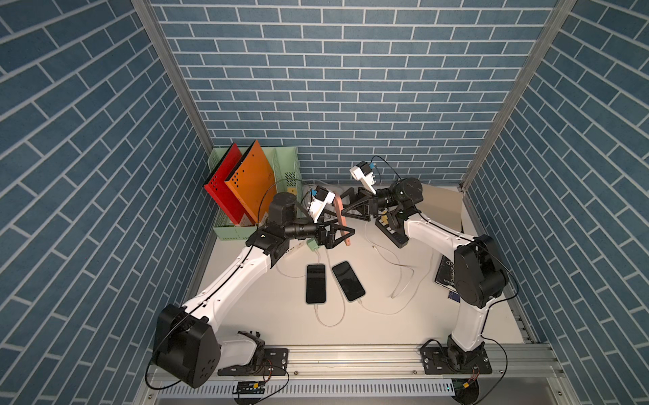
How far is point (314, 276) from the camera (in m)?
0.92
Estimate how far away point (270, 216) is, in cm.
59.2
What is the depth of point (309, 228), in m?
0.65
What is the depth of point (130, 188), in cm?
67.5
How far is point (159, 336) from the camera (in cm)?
41.4
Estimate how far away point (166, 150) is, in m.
0.82
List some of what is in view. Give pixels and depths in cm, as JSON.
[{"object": "white charging cable", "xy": [398, 283], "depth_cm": 92.1}, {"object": "mint green file rack", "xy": [217, 154], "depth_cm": 100.3}, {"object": "red file folder", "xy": [216, 185], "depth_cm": 83.6}, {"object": "aluminium base rail", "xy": [236, 360], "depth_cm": 58.4}, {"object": "black phone", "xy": [315, 273], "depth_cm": 93.7}]
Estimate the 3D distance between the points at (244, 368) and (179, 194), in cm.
60.8
